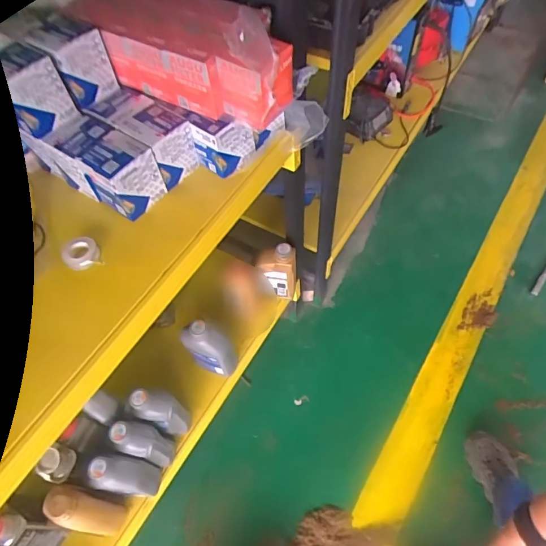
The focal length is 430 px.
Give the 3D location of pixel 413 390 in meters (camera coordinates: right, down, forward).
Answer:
(0.433, 0.362, 1.313)

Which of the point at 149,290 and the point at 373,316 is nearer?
the point at 149,290

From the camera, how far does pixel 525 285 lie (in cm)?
142.5

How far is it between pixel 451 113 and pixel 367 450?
1.421m

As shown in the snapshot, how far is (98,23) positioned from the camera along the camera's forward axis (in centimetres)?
72.4

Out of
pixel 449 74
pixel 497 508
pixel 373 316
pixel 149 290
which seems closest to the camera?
pixel 149 290

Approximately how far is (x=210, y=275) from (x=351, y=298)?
621mm

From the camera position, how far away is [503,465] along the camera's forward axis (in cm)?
110.3

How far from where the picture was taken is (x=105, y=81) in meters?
0.715

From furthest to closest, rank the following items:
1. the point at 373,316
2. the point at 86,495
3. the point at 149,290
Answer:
the point at 373,316 > the point at 86,495 > the point at 149,290

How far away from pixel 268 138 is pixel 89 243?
1.141 ft

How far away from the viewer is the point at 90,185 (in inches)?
26.96

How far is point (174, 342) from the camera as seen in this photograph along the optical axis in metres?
1.074

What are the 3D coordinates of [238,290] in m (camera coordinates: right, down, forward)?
(-0.088, 0.045, 1.083)

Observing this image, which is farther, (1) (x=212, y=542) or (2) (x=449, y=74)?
(2) (x=449, y=74)

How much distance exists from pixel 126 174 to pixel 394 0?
2.098 ft

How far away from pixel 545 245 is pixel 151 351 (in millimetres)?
1384

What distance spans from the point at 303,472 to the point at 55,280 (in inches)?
34.43

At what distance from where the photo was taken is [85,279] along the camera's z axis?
63.3 cm

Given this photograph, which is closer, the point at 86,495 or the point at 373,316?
the point at 86,495

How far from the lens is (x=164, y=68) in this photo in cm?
65.3

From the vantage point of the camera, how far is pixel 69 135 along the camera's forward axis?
0.663 meters

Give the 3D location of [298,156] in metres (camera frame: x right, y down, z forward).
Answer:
(0.050, -0.233, 0.852)
